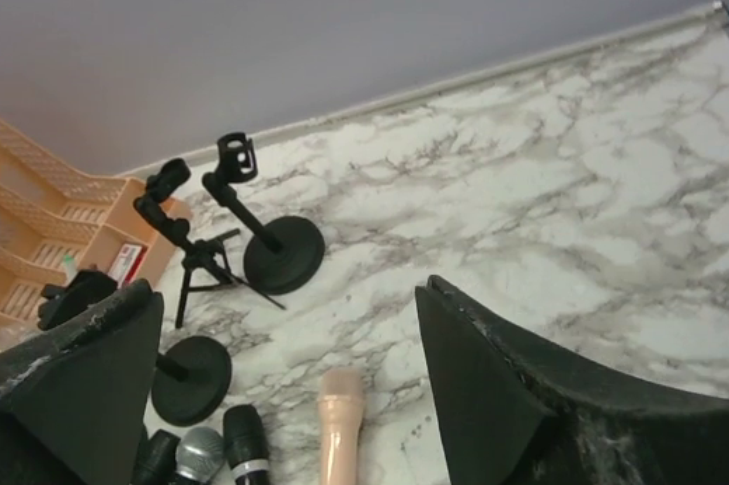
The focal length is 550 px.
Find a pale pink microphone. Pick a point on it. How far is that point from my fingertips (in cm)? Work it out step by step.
Where the fingertips would meet: pixel (287, 289), depth ≈ 14.9 cm
Pale pink microphone: pixel (339, 402), depth ≈ 53.5 cm
Ahead = object depth − fingertip depth = 53.5 − 14.9 = 38.6 cm
Right of the fingertips ≈ 3.6 cm
Down from the fingertips ≈ 16.2 cm
Distance = √(ahead² + right² + down²) = √(38.6² + 3.6² + 16.2²) = 42.0 cm
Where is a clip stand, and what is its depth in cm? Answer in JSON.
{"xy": [283, 254], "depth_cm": 69.9}
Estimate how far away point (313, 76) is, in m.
0.798
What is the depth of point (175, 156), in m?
0.922
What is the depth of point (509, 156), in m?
0.657
